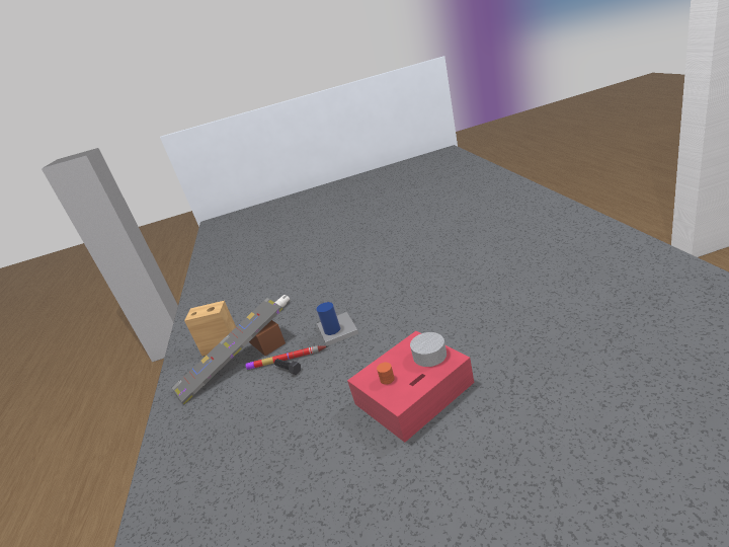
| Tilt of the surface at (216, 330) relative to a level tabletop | 90 degrees |
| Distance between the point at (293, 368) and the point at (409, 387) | 220 mm |
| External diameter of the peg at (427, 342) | 46 mm |
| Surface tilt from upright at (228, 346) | 74 degrees |
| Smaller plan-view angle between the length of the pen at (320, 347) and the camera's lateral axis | 5 degrees |
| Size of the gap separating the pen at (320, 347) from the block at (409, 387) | 138 mm |
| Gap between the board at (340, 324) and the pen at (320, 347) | 6 mm |
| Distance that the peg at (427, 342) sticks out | 22 mm |
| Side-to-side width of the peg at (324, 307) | 29 mm |
